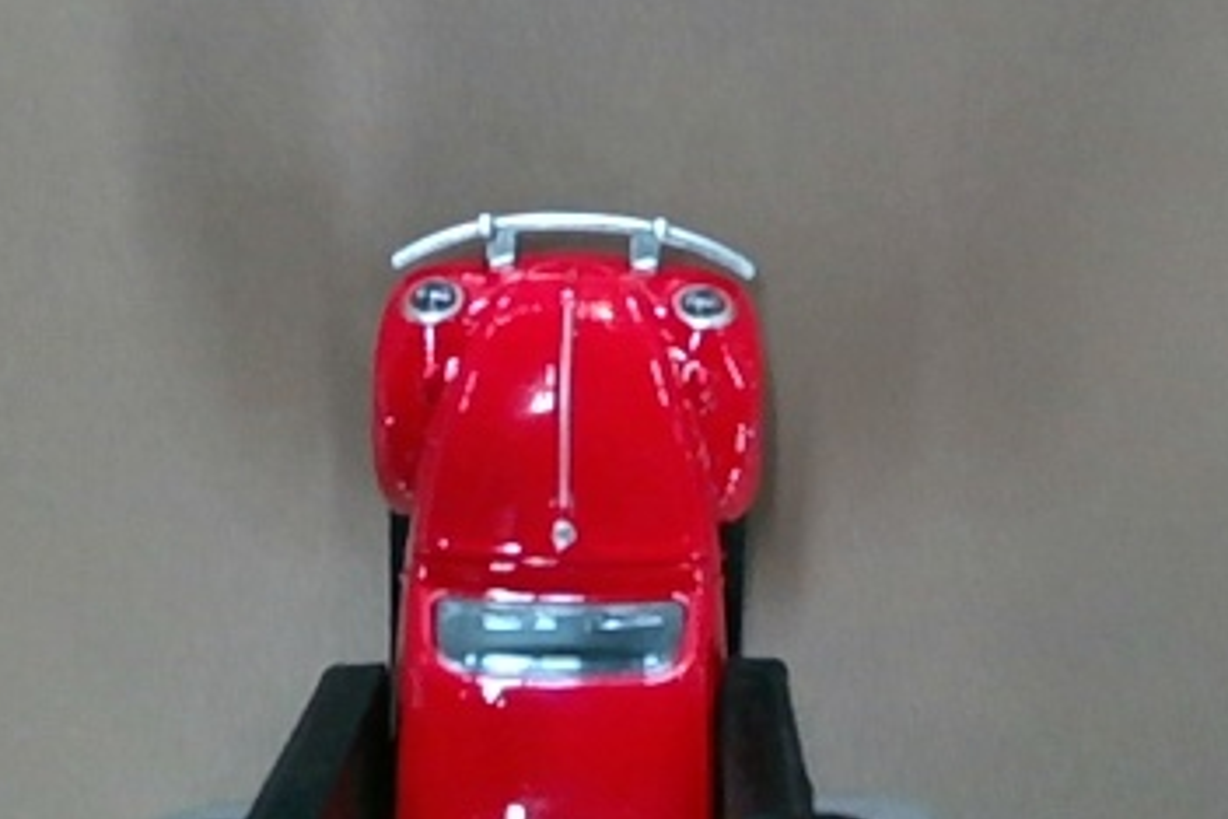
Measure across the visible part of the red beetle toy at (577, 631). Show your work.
Actual size ≈ 3.5 cm
Edges: (395, 630), (731, 632)
Size in the image = √((731 - 395)² + (632 - 630)²) = 336 px
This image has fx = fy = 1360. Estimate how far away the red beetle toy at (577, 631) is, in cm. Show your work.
Distance = focal length × actual size / size in the image = 1360 × 3.5 / 336 = 14.2 cm
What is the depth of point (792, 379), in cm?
16.9
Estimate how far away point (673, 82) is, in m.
0.166
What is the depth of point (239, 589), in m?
0.171
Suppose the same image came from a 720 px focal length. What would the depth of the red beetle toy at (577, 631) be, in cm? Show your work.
Distance = focal length × actual size / size in the image = 720 × 3.5 / 336 = 7.5 cm
